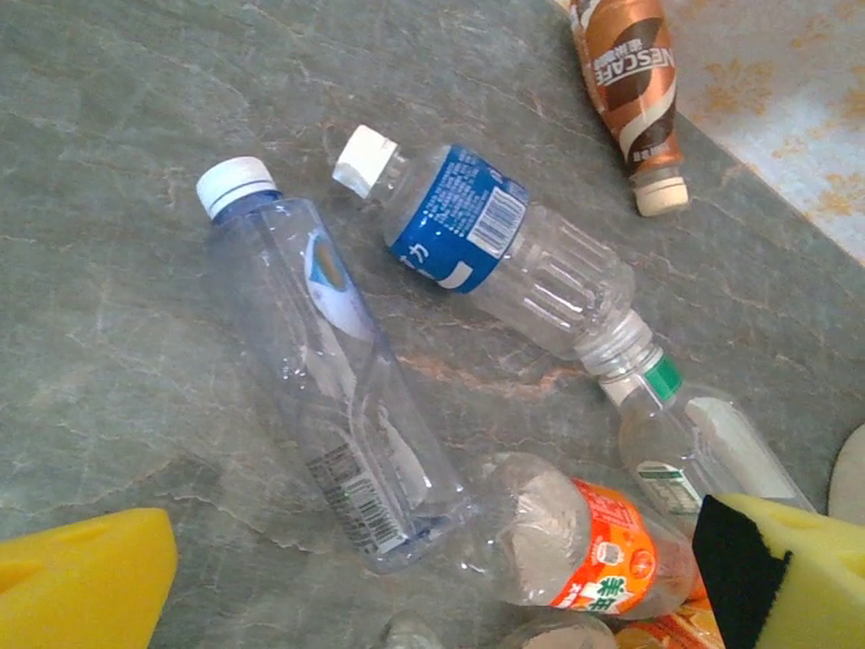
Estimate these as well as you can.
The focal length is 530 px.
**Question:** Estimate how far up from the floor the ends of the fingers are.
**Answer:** approximately 0.162 m

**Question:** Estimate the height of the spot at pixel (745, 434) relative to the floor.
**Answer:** approximately 0.057 m

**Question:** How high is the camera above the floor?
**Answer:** approximately 0.253 m

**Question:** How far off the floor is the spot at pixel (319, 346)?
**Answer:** approximately 0.051 m

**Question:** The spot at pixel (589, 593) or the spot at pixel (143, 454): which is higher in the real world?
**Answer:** the spot at pixel (589, 593)

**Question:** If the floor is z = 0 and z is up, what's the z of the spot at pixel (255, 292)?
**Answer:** approximately 0.044 m

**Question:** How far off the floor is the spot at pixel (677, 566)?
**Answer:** approximately 0.045 m

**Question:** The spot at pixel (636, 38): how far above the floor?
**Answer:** approximately 0.054 m

